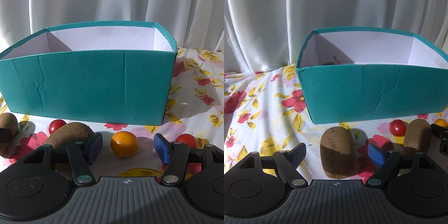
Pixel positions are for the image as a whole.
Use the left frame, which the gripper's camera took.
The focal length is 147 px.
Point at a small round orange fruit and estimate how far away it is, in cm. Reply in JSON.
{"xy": [124, 144], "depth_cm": 13.8}
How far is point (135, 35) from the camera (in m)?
0.318
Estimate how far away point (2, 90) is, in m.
0.188
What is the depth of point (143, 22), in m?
0.295
